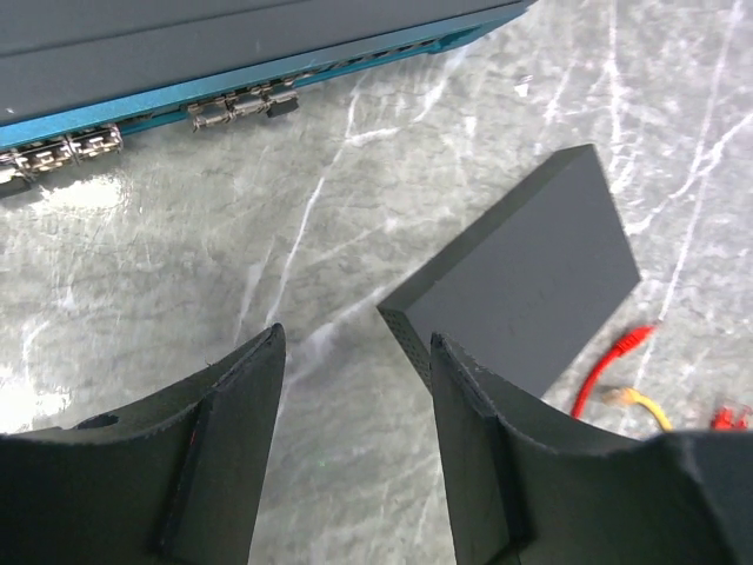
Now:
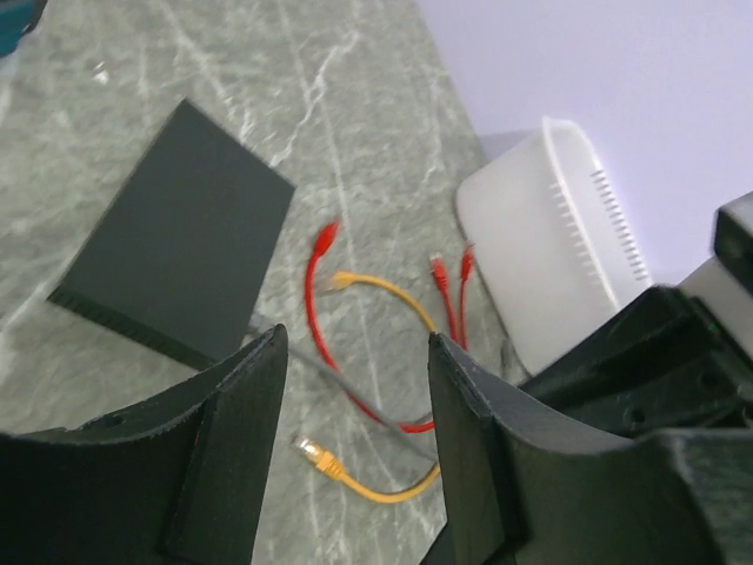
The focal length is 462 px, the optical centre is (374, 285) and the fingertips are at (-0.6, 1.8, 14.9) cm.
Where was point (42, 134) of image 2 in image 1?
[448, 137]
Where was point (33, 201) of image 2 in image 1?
[410, 203]
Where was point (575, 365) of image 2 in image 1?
out of view
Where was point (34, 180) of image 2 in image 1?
[421, 182]
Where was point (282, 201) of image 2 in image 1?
[618, 285]
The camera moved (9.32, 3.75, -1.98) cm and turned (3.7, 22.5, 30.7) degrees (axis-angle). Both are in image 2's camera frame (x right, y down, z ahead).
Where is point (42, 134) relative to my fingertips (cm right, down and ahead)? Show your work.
In image 1: (448, 137)
Lens distortion: small
Corrected for the turn = (448, 137) rotated by (-3.7, -22.5, -30.7) degrees = (191, 194)
Disparity in x = 191 − 42 = 149 px
Pixels from centre = 191 − 374 = -183 px
Depth = (focal length × move right − pixels from centre × move ahead) / disparity = (462 × 9.32 − (-183) × (-1.98)) / 149 = (4305.84 − 362.34) / 149 = 3943.5 / 149 = 26.5 cm
Right of the camera ≈ -19.3 cm
Down from the camera ≈ -8.8 cm
From the fingertips = (right, down, depth) − fingertips = (-19.3, -8.8, 26.5) − (-0.6, 1.8, 14.9) = (-18.7, -10.6, 11.6) cm
Between the fingers? no
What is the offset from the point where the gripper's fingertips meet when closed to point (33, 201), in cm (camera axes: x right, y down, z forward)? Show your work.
In image 1: (410, 203)
Lens distortion: small
Corrected for the turn = (410, 203) rotated by (-3.7, -22.5, -30.7) degrees = (190, 271)
Disparity in x = 190 − 33 = 157 px
Pixels from centre = 190 − 374 = -184 px
Depth = (focal length × move right − pixels from centre × move ahead) / disparity = (462 × 9.32 − (-184) × (-1.98)) / 157 = (4305.84 − 364.32) / 157 = 3941.52 / 157 = 25.1 cm
Right of the camera ≈ -18.8 cm
Down from the camera ≈ -4.6 cm
From the fingertips = (right, down, depth) − fingertips = (-18.8, -4.6, 25.1) − (-0.6, 1.8, 14.9) = (-18.2, -6.4, 10.2) cm
Between the fingers? no
